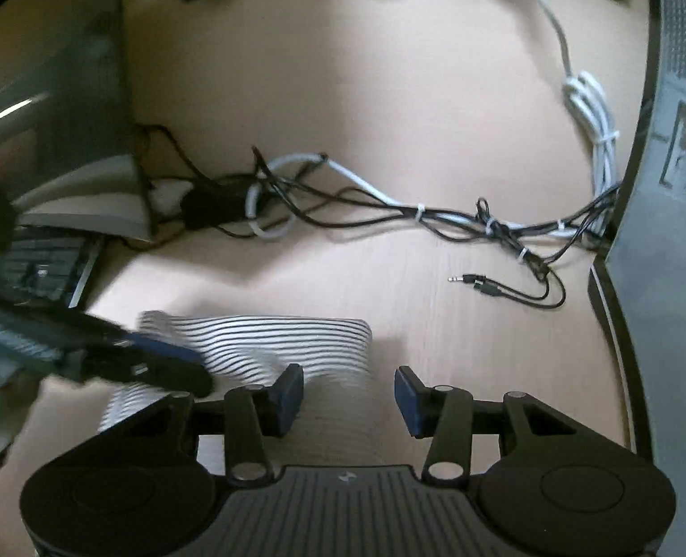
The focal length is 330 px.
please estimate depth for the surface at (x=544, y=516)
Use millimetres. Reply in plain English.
The estimated depth of the surface at (x=544, y=516) from the camera is 36mm.
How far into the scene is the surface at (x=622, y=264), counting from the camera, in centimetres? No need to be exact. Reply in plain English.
From where the picture was taken, the surface at (x=622, y=264) is about 20cm away.
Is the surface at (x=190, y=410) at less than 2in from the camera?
No
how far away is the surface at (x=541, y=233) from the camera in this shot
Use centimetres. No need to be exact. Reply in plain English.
In camera coordinates, the surface at (x=541, y=233) has a depth of 29cm.
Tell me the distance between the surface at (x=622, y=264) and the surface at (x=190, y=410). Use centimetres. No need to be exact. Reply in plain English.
The surface at (x=190, y=410) lies at a distance from the surface at (x=622, y=264) of about 30cm.
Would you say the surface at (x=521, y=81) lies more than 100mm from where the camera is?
Yes
